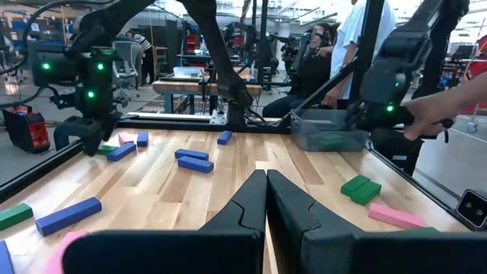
The gripper must shift which way to line up with the pink block located at (x=383, y=213), left or right?
right
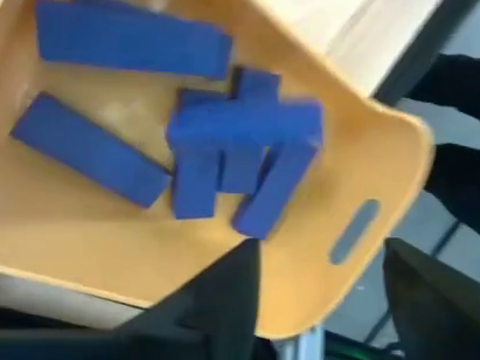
The gripper must shift which way to line up with the small purple-blue rectangular block located at (x=199, y=160), left or right?
left
